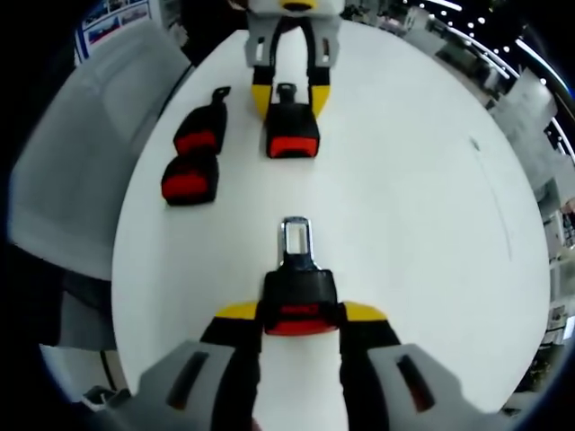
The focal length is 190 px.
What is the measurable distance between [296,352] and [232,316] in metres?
0.07

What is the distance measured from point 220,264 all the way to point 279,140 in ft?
0.38

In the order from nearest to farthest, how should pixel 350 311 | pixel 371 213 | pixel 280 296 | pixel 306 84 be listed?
pixel 350 311 → pixel 280 296 → pixel 371 213 → pixel 306 84

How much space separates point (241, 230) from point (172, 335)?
0.370ft

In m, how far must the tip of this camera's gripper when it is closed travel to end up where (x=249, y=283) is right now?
0.04

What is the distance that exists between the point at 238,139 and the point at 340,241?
0.493 ft

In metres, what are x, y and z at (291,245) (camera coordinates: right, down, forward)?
(-0.002, 0.020, 0.147)

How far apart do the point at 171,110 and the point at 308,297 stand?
316 mm

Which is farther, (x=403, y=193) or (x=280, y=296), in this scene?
(x=403, y=193)

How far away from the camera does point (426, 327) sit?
0.13m

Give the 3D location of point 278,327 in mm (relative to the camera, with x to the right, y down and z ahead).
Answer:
(-10, 64, 101)

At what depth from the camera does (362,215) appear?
0.16 metres

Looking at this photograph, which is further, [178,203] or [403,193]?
[403,193]

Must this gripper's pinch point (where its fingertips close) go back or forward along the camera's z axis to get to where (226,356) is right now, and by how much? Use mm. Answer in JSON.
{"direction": "back", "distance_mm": 73}

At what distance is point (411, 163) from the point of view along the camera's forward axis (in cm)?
19.6

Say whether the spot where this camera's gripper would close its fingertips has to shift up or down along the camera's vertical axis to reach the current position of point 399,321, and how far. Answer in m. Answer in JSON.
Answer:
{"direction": "down", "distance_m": 0.027}

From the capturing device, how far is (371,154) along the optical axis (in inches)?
7.63

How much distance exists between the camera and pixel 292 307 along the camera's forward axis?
10.5 cm

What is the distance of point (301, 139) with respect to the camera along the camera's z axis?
0.16 meters

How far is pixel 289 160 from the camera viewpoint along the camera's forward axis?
0.18 metres

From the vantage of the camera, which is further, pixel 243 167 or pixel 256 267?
pixel 243 167

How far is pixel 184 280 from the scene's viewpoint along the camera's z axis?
0.13 meters

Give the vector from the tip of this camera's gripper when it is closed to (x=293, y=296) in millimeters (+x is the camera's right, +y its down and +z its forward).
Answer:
(-4, -15, -15)

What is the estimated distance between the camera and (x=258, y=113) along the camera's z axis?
20.9 centimetres

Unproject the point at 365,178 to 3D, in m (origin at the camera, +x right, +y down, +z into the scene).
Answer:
(0.072, -0.043, 0.180)

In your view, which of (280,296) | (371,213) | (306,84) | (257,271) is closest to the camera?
(280,296)

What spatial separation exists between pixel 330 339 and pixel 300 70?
1.301ft
